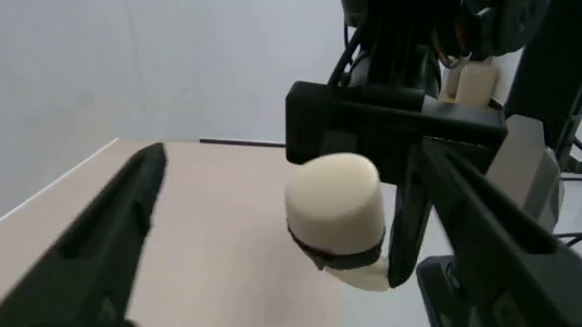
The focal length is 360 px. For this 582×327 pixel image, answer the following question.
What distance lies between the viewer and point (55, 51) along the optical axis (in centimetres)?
76.0

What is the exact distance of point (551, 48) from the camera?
14.17 inches

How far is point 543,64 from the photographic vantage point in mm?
367

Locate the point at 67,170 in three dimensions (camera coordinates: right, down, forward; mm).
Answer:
(-530, 14, 806)

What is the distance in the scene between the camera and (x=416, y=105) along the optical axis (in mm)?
207

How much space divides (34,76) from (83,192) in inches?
10.31

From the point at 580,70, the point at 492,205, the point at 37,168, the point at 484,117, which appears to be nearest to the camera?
the point at 492,205

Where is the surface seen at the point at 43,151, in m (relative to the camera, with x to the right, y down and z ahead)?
(-0.534, -0.027, 0.731)

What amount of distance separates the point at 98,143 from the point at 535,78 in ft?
3.098

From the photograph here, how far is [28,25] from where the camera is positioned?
0.681 metres

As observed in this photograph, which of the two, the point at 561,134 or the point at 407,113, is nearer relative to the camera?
the point at 407,113

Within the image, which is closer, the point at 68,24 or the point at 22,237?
the point at 22,237

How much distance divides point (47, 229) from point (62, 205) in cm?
8.7

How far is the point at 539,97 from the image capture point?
1.232ft

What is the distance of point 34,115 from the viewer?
0.702 m

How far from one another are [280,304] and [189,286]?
146mm

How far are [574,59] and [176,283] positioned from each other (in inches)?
22.29

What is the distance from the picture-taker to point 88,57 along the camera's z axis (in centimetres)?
86.1

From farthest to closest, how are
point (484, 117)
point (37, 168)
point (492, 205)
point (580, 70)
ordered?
1. point (37, 168)
2. point (580, 70)
3. point (484, 117)
4. point (492, 205)

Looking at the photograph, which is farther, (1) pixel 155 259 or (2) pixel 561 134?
(1) pixel 155 259

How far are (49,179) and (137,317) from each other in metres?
0.458

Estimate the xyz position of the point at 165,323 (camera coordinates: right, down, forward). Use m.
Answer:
(-0.172, 0.219, 0.469)

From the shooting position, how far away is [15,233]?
0.605 metres
